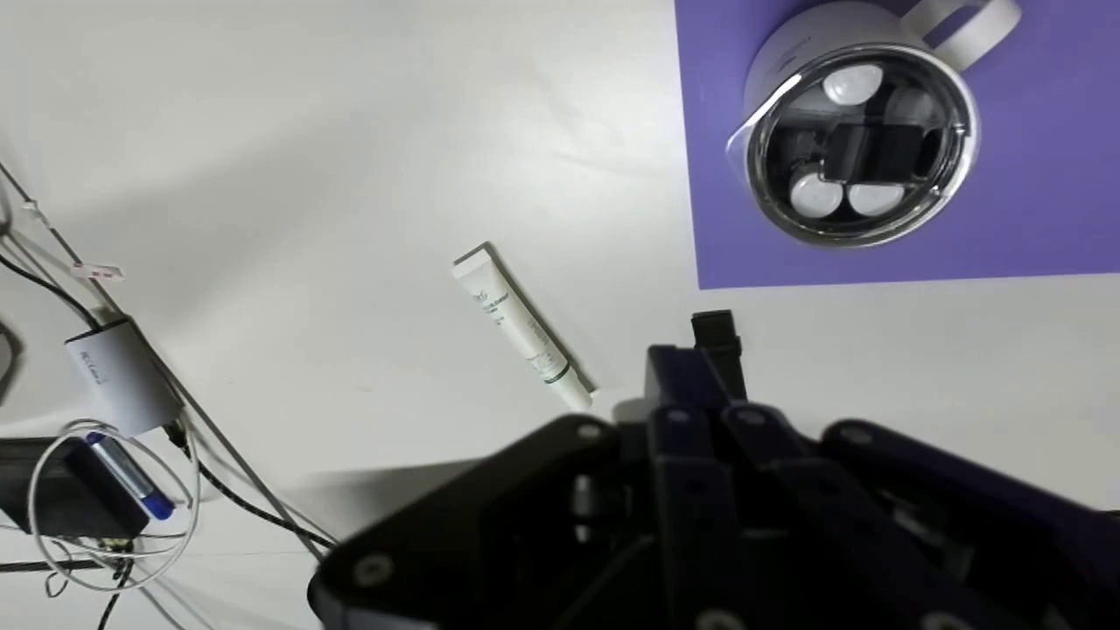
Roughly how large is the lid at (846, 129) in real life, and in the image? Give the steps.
Real span ≈ 8.0 cm
Opposite edges: (797, 81), (932, 215)
Span in the image = √((932 − 797)² + (215 − 81)²) = 190 px
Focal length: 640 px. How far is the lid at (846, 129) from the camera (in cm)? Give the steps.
Depth = focal length × real span / span in the image = 640 × 8.0 / 190 = 26.9 cm
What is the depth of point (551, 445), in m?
0.115
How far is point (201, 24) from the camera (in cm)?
39.4
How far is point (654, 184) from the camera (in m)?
0.387
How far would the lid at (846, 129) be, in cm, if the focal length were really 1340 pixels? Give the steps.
Depth = focal length × real span / span in the image = 1340 × 8.0 / 190 = 56.4 cm
